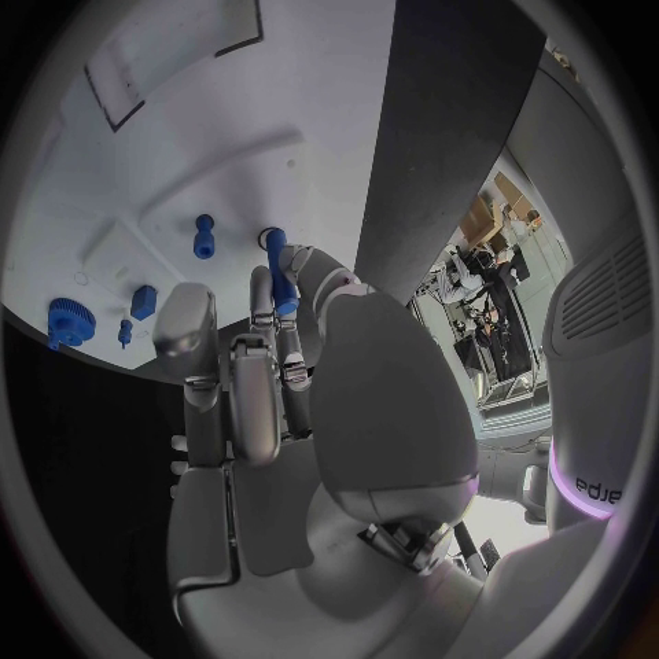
Q1. For my depth test, please say which of the surface at (310, 338) and the surface at (243, 245) is the farther object.
A1. surface at (310, 338)

Q2. For my depth test, please say which of the surface at (424, 295) and the surface at (312, 240) is the farther object.
A2. surface at (424, 295)

Q3. For my depth test, please say which of the surface at (261, 214) and the surface at (374, 203) is the farther object.
A3. surface at (374, 203)

Q4. Camera distance of the surface at (411, 206) in cm? Just the number.
A4. 16.7

Q5. Could you tell me how far apart the surface at (310, 338) and the surface at (243, 245) really are in cm? Just the number.
A5. 27.7

Q6. Based on this photo, what's the distance between the surface at (411, 206) and the surface at (261, 214) in cm? Just the number.
A6. 15.1

